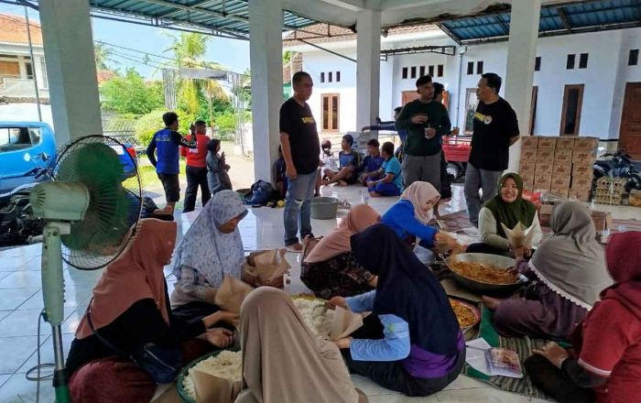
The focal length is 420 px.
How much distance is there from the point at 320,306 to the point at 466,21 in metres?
9.43

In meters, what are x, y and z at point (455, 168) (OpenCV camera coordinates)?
(2.55, -0.61, 8.00)

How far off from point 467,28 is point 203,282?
10116mm

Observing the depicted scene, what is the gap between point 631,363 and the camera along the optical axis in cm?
149

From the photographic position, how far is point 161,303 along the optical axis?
1879mm

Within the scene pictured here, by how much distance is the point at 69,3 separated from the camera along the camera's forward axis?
3.68 meters

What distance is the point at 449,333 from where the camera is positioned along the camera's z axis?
1.73m

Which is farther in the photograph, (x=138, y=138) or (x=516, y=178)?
(x=138, y=138)

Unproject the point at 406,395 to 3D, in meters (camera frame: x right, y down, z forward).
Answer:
(0.39, 0.89, 1.95)

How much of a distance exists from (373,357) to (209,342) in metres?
0.81

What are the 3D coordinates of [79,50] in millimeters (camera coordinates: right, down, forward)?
(-2157, -1347, 3793)

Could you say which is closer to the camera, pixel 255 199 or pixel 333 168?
pixel 255 199

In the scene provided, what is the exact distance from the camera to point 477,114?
4.27 m

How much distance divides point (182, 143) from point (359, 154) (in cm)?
325

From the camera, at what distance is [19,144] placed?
6.39m

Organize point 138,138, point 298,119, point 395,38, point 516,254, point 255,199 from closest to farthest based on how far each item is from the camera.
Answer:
1. point 516,254
2. point 298,119
3. point 255,199
4. point 395,38
5. point 138,138

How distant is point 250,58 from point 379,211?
8.99 ft

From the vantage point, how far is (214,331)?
2.03m

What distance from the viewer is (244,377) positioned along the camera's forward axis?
4.24 ft

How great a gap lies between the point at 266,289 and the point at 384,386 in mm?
1046

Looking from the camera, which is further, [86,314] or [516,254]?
[516,254]

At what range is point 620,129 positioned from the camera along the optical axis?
9.61m

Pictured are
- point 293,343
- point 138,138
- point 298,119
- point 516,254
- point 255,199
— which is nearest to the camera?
point 293,343
